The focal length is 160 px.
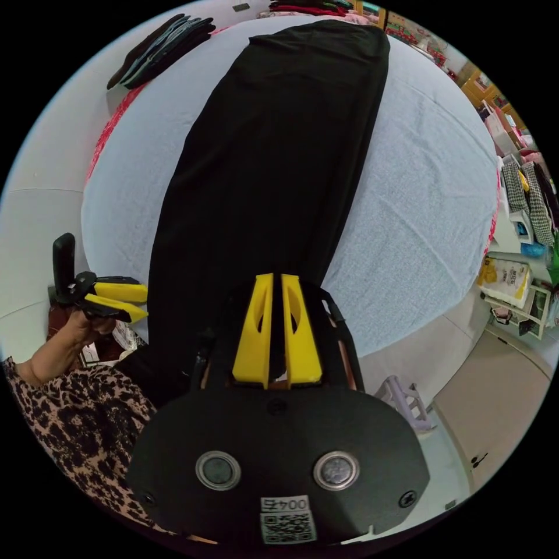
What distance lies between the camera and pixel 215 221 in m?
0.186

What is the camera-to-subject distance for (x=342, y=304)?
0.647 ft

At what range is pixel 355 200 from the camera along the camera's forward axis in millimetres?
154

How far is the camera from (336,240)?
0.164 metres

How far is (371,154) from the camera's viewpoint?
0.144 metres

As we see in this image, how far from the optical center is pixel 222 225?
0.609 feet

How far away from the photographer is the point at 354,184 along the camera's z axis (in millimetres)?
146
